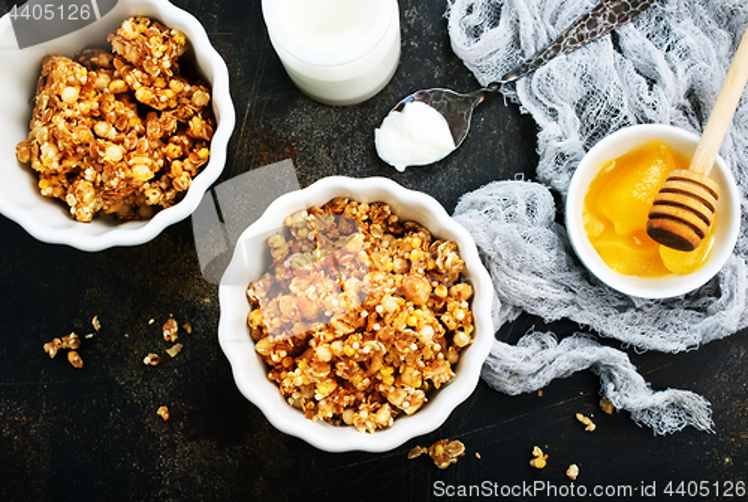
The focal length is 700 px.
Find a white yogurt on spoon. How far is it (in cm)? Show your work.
Location: (413, 136)
Edge pixels: (374, 144), (451, 132)
Size in pixels = √((451 − 374)² + (144 − 132)²) = 78 px
Physical size ≈ 3.7 cm
Depth = focal length × physical size ÷ size in pixels = 700 × 3.7 ÷ 78 = 33.2 cm
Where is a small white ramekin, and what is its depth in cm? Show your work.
Location: (261, 260)
Edge pixels: (219, 335), (491, 296)
Size in pixels = √((491 − 219)² + (335 − 296)²) = 275 px
Physical size ≈ 11.2 cm
Depth = focal length × physical size ÷ size in pixels = 700 × 11.2 ÷ 275 = 28.5 cm
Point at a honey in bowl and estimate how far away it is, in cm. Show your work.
Location: (632, 211)
Edge pixels: (624, 154), (650, 277)
Size in pixels = √((650 − 624)² + (277 − 154)²) = 126 px
Physical size ≈ 5.6 cm
Depth = focal length × physical size ÷ size in pixels = 700 × 5.6 ÷ 126 = 31.1 cm
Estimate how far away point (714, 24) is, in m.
0.34
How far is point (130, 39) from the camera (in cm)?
28.1
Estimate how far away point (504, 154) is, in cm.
34.2
